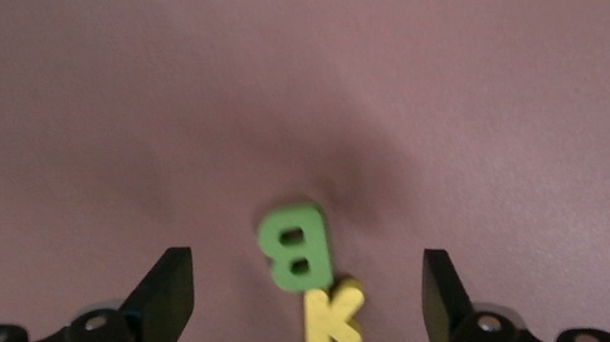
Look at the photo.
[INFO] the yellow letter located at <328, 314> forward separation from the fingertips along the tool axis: 17 millimeters
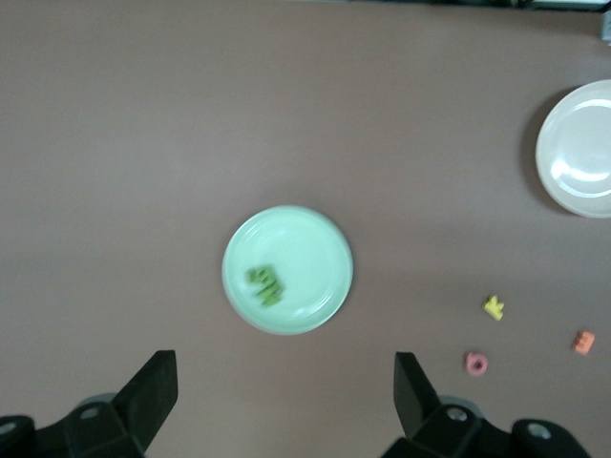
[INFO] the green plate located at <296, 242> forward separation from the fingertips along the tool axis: 433 millimeters
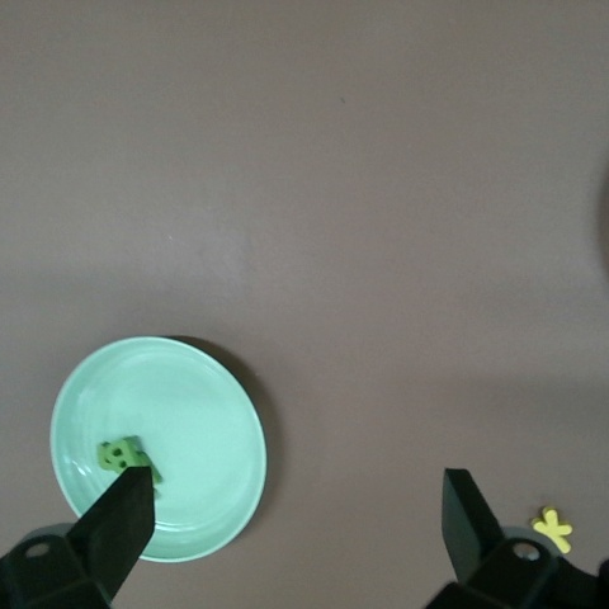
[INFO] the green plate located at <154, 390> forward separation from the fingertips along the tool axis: 276 millimeters
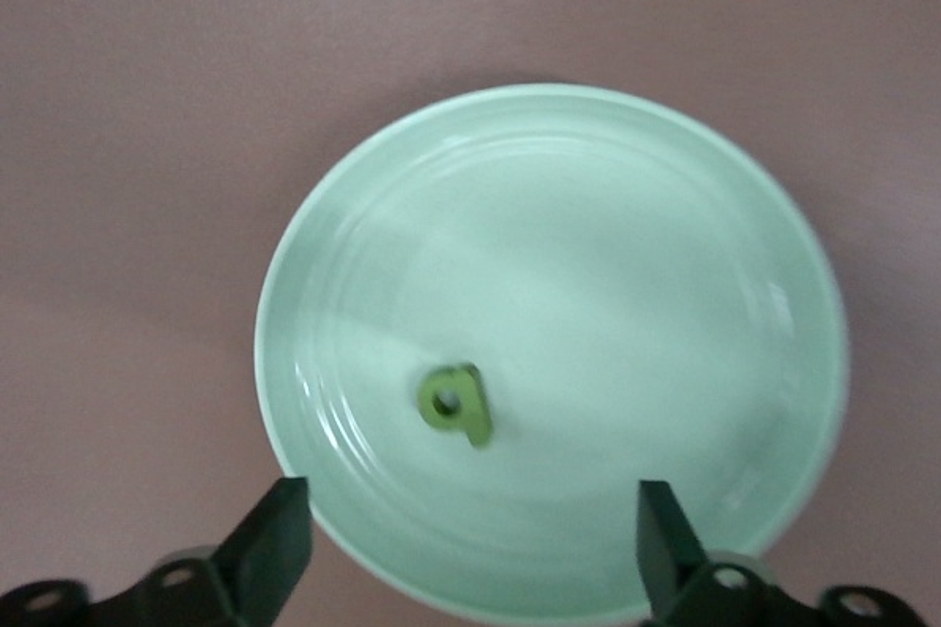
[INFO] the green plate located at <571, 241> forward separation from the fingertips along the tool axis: 60 millimeters
